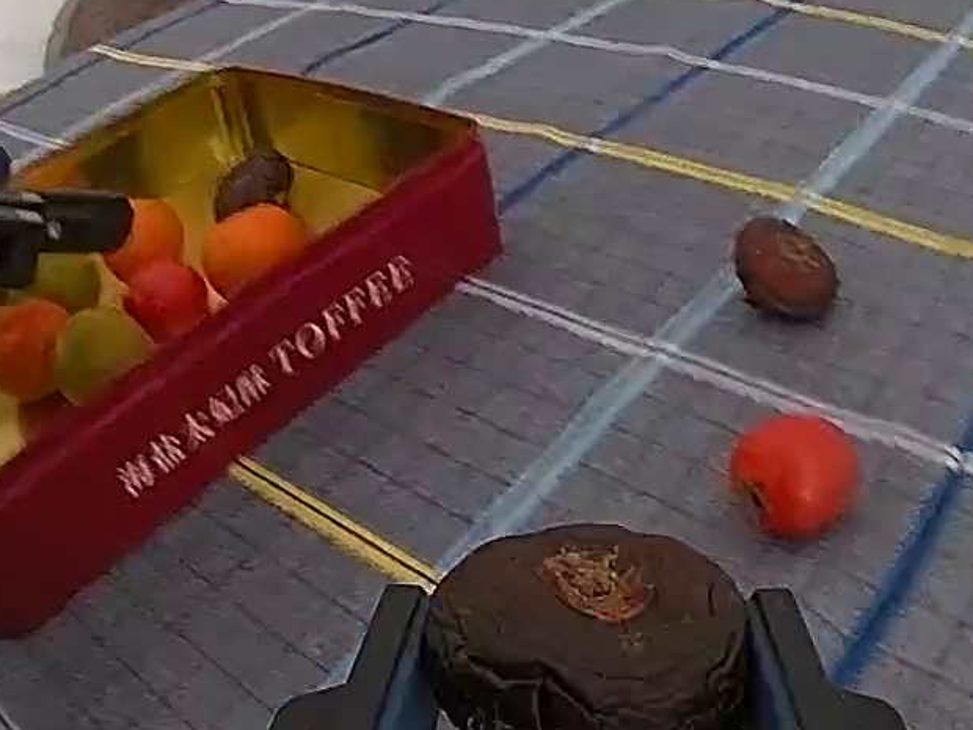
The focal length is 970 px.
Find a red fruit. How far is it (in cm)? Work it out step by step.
Position in the image: (793, 473)
Edge pixels: (728, 478), (860, 478)
Size in the image = 860 - 728 = 132 px
Real size ~ 3.4 cm
Depth = focal length * real size / size in the image = 970 * 3.4 / 132 = 25.0 cm
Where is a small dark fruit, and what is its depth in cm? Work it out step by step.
Position in the image: (783, 269)
Edge pixels: (731, 245), (836, 298)
Size in the image = sqrt((836 - 731)**2 + (298 - 245)**2) = 118 px
Real size ~ 3.9 cm
Depth = focal length * real size / size in the image = 970 * 3.9 / 118 = 32.1 cm
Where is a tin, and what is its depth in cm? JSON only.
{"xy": [248, 383], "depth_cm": 28.0}
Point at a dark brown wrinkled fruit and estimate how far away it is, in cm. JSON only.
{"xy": [584, 685], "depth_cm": 9.6}
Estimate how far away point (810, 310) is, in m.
0.309
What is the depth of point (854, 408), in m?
0.283
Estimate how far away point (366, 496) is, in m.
0.270
